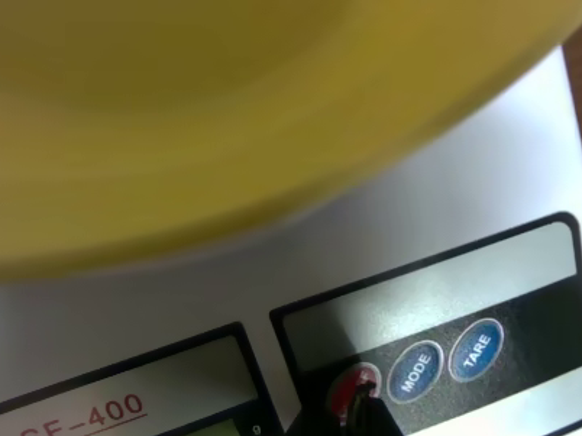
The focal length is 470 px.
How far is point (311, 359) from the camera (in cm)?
9.6
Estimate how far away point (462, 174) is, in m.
0.094
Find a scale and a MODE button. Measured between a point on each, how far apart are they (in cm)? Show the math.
Scale: pixel (488, 189), depth ≈ 9.6 cm
MODE button: pixel (414, 371), depth ≈ 10.1 cm
Gap across the image ≈ 4.1 cm
Depth gap = 10.1 − 9.6 = 0.5 cm
Distance = √(gap across the image² + depth gap²) = √(4.1² + 0.5²) = 4.1 cm
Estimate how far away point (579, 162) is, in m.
0.099
